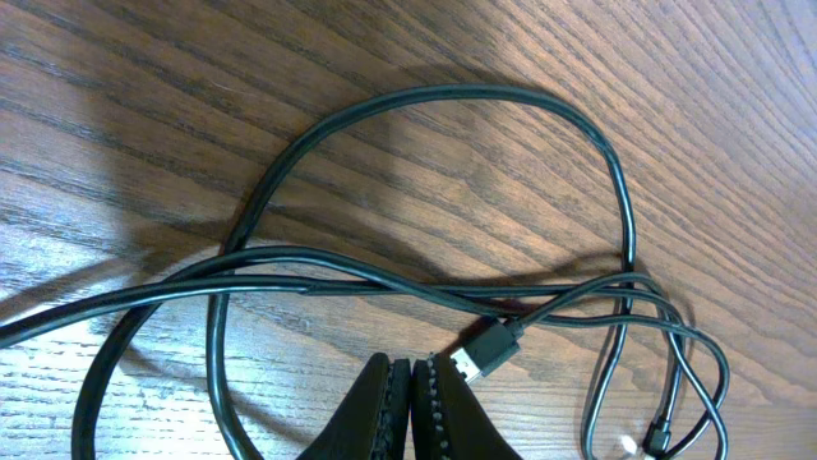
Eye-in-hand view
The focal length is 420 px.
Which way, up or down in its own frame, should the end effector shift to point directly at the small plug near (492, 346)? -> Down
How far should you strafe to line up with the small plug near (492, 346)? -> Right: 0.031 meters
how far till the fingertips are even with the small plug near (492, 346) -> ~0.051 meters
